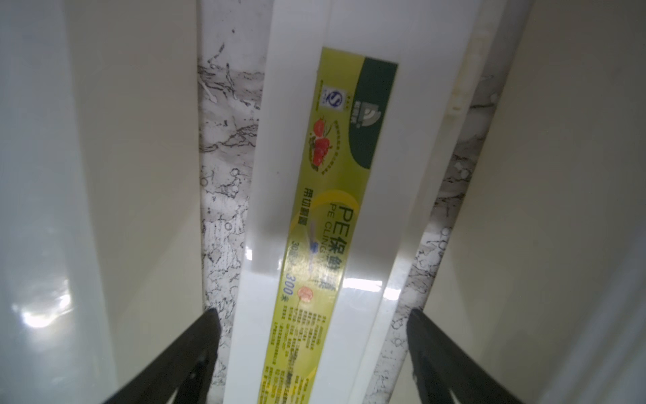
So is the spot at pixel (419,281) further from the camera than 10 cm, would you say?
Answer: Yep
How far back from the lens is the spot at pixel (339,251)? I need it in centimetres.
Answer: 10.3 cm
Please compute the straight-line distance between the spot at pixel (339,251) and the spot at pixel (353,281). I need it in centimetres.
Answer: 1.6 cm
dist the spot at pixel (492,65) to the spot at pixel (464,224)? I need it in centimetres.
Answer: 7.6 cm
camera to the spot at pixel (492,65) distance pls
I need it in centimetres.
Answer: 11.3 cm
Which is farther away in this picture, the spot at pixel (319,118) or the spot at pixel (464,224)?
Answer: The spot at pixel (464,224)
